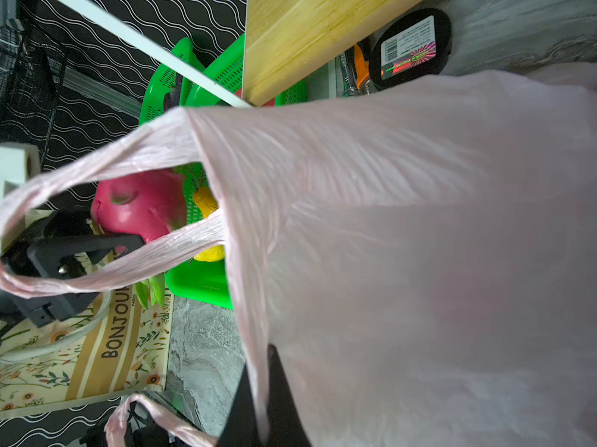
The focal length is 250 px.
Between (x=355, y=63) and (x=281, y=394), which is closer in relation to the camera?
(x=281, y=394)

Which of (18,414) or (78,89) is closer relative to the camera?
(18,414)

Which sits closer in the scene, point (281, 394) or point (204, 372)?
point (281, 394)

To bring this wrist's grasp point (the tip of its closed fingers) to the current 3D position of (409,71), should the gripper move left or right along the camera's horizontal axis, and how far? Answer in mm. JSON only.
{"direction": "right", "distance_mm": 131}

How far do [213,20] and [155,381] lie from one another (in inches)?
29.11

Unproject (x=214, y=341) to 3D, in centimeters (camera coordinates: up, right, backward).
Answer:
(-19.9, -15.5, -44.0)

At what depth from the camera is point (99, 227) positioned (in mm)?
212

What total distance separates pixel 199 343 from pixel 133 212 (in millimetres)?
347

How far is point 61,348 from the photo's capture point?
370 mm

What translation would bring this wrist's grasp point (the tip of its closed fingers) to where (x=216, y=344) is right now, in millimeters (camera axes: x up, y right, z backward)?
(-155, -135, -343)

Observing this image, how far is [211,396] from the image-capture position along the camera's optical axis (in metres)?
0.42

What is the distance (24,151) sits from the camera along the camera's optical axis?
16.9cm

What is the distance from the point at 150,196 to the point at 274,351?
19.1 cm

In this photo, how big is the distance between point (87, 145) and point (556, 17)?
89.4 centimetres

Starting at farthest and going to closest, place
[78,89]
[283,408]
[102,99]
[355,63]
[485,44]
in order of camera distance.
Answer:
[102,99], [78,89], [355,63], [485,44], [283,408]

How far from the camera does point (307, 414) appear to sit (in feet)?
0.46

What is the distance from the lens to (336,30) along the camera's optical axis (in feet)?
0.56

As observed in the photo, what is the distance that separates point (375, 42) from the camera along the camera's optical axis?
332mm

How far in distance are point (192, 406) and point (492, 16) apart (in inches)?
25.99

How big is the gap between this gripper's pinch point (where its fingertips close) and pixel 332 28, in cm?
19.3

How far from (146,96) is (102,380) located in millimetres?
654

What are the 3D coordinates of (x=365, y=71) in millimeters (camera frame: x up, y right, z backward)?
(180, 81, -326)

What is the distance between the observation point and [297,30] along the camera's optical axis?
193 mm

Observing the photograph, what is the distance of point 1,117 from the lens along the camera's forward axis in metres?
0.47

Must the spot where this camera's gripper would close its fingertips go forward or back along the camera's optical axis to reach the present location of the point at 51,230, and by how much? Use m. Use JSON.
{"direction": "forward", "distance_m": 0.109}

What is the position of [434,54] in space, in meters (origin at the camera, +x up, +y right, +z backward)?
(0.161, 0.135, -0.273)

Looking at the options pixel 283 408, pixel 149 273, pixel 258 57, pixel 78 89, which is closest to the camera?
pixel 283 408
